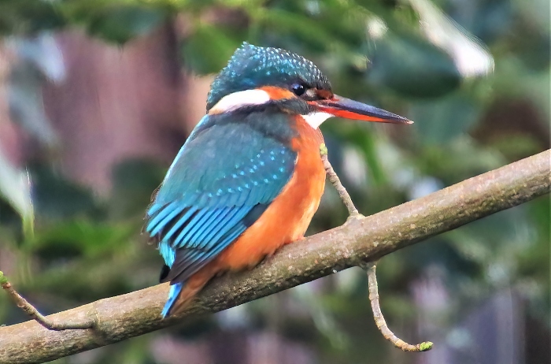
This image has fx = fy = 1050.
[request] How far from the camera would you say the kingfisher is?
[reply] around 42.4 cm
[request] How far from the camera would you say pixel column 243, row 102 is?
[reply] around 44.5 cm
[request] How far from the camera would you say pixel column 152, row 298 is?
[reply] around 39.7 cm
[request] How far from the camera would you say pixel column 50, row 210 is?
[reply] around 50.4 cm
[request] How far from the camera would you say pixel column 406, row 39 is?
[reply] around 47.8 cm
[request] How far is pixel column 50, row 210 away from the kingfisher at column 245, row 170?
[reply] around 12.6 cm
